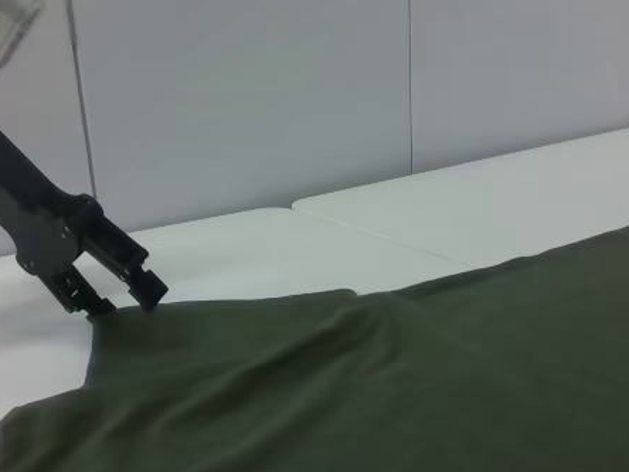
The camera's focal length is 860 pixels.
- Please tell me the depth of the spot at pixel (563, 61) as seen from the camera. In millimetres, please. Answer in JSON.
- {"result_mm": 1097}
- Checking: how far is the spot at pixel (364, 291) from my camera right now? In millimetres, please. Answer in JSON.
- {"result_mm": 623}
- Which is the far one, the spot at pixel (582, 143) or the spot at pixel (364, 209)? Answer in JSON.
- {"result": "spot at pixel (582, 143)"}
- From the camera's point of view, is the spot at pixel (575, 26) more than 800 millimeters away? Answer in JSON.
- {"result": true}
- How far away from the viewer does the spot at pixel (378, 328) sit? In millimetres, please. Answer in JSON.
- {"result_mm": 525}
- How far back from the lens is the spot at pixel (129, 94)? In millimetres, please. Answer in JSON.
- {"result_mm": 810}
